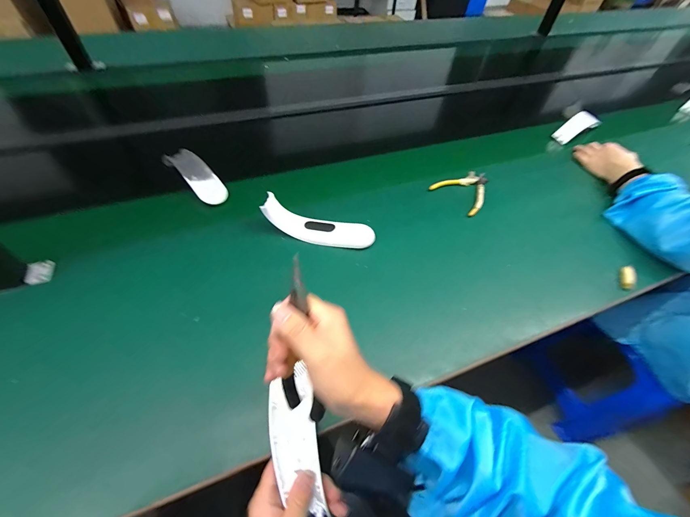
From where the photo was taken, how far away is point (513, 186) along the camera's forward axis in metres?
0.660

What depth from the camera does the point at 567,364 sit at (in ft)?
3.142

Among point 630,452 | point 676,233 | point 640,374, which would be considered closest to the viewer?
point 676,233

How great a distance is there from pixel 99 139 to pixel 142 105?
0.405m

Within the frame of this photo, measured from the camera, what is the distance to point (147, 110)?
1.122 metres

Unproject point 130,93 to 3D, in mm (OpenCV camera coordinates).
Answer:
(-754, -581, 1034)

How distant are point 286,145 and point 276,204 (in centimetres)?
143.2

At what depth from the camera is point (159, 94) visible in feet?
3.549

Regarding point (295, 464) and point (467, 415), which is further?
point (295, 464)

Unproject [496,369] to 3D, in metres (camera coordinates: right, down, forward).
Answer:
(0.549, 0.402, 1.064)

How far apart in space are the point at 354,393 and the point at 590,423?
1.051 m

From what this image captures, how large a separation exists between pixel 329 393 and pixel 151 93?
1.291m

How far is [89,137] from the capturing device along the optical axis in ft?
2.545

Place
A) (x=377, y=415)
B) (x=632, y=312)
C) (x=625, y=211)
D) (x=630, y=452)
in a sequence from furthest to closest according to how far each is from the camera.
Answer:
(x=630, y=452) > (x=632, y=312) > (x=625, y=211) > (x=377, y=415)

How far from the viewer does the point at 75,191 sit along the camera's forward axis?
3.061 ft

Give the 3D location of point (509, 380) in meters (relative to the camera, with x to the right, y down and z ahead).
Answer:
(0.583, 0.433, 1.043)

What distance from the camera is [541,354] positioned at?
1.007m

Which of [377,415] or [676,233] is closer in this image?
[377,415]

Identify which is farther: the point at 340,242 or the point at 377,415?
the point at 340,242

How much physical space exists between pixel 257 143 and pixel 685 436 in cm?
226.2

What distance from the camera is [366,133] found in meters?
1.870

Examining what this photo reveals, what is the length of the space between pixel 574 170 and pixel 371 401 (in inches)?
32.62

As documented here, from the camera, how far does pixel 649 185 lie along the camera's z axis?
23.37 inches
